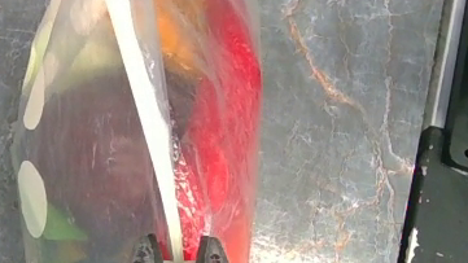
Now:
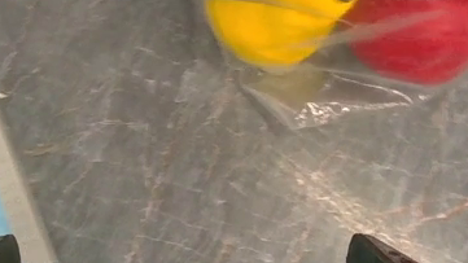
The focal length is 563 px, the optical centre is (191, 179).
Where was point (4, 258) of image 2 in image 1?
on the gripper
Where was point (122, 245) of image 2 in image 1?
out of view
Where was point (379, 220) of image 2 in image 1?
out of view
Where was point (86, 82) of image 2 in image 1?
out of view
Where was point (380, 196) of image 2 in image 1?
out of view
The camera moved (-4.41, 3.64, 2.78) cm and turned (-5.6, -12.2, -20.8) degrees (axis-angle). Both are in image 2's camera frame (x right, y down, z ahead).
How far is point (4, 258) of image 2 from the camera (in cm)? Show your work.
Match in image 1: it moves with the camera, so can't triangulate
Depth ≈ 13.5 cm
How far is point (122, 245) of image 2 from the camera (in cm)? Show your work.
Match in image 1: out of view, so can't triangulate
Depth ≈ 31.7 cm
